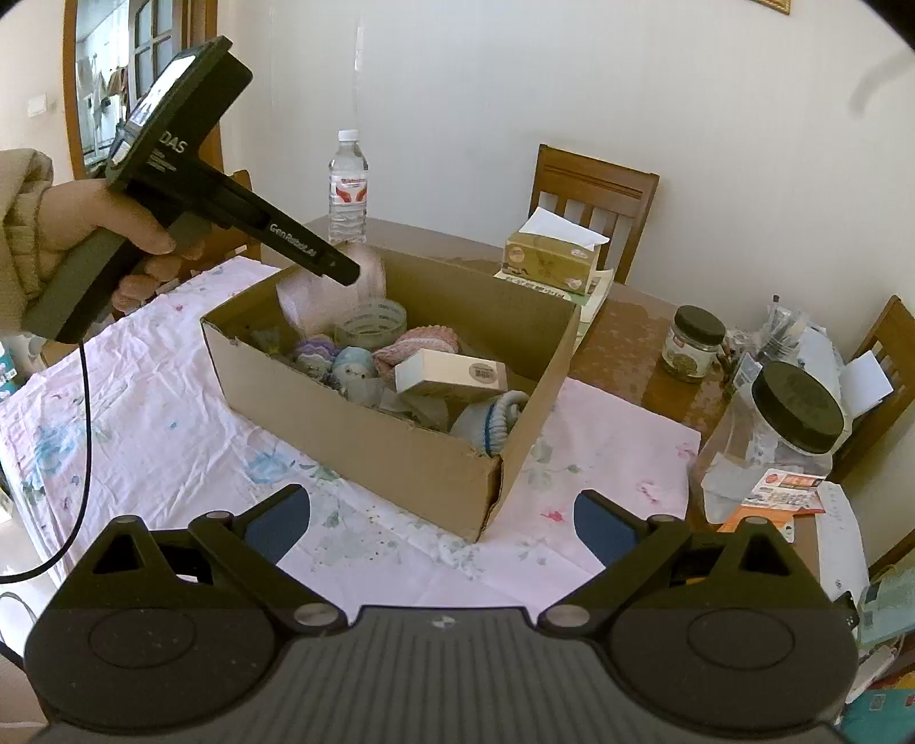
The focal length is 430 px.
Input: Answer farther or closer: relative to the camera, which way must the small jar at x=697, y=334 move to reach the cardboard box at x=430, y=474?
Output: Closer.
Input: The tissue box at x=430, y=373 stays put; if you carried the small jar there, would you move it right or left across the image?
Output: Left.
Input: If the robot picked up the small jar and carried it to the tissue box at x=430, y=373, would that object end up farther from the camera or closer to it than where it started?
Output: Closer.
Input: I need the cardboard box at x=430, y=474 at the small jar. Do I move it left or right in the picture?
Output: Right.
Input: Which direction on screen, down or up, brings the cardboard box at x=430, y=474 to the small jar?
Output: Up.
